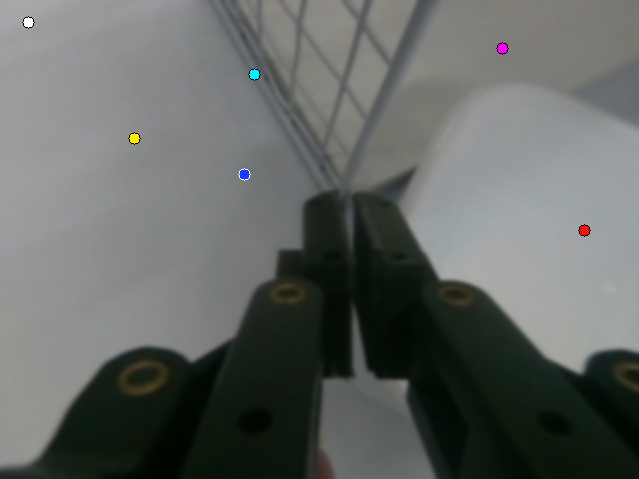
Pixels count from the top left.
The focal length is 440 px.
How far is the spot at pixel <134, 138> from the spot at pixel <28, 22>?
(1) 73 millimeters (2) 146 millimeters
1
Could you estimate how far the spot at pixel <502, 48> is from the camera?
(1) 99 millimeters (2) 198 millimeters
2
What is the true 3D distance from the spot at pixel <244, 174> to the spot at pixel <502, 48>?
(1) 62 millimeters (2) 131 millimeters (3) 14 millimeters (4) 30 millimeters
2
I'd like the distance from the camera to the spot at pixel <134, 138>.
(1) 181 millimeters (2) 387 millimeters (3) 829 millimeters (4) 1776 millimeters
1
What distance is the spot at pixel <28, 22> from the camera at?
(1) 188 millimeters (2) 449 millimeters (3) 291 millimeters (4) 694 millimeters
1
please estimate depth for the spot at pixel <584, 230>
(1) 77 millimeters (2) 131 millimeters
2
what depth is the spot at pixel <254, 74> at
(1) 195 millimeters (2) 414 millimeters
1
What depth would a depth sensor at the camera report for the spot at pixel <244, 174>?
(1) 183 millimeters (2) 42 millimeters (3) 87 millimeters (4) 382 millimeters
1
